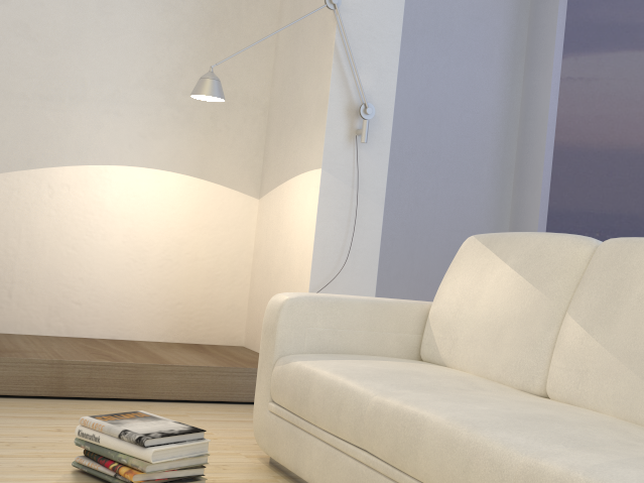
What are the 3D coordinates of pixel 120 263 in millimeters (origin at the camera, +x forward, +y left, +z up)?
(4417, 1006, -111)

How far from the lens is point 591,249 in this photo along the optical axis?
8.98 feet

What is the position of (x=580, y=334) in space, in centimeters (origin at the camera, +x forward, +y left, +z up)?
(255, -72, -26)

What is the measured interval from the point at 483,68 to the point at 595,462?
532 centimetres

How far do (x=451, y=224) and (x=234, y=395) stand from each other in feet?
10.4

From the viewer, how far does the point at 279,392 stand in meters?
2.91

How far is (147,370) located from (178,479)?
49.0 inches

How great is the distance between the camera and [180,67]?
4.51m

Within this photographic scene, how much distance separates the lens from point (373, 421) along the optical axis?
2376 millimetres

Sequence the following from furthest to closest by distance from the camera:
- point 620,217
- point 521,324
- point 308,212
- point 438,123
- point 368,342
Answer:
point 620,217
point 438,123
point 308,212
point 368,342
point 521,324

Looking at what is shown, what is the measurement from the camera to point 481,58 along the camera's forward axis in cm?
677

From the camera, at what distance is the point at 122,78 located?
4.37 meters

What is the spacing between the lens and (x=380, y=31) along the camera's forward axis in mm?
4204

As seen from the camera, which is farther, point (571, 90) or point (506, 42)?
point (571, 90)

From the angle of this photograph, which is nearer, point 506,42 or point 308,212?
point 308,212

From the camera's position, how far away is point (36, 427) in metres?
3.11

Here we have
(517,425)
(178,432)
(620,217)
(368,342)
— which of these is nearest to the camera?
(517,425)

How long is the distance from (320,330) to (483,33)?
14.2ft

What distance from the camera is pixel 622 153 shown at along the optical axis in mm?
9696

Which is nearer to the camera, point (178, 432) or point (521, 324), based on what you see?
point (178, 432)

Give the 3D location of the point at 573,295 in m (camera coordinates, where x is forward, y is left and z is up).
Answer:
(2.68, -0.74, -0.16)

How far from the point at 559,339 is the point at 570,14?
8.10 metres

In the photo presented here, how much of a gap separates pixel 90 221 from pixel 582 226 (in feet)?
22.2
